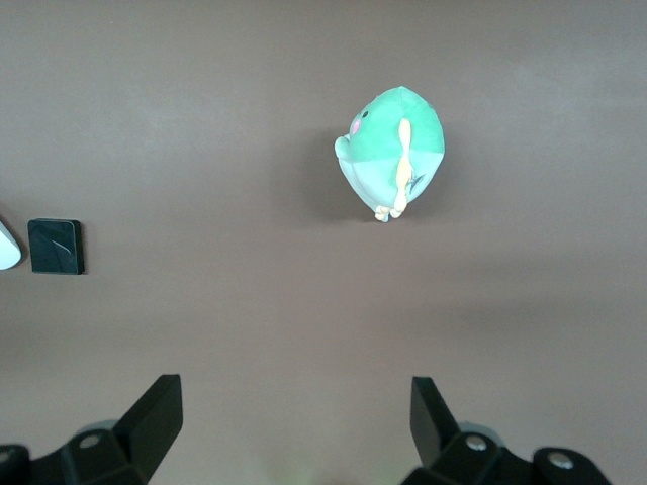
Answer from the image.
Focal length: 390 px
Query: Can the hand, opened 16cm, get around the phone?
Result: yes
Query: What's the range from the camera to the phone?
Result: 58.9cm
Query: Please determine how far apart the phone seen at (56, 247) and the mouse seen at (7, 247) are.
Result: 7.5cm
